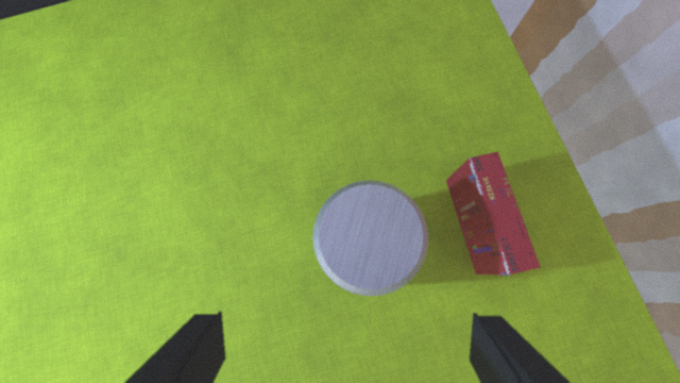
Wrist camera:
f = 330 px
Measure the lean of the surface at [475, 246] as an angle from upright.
0°
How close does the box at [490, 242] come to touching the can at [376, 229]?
5.8 cm
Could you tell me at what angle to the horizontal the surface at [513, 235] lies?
0°
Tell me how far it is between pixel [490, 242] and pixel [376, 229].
10.8 cm
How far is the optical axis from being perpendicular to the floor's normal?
76°
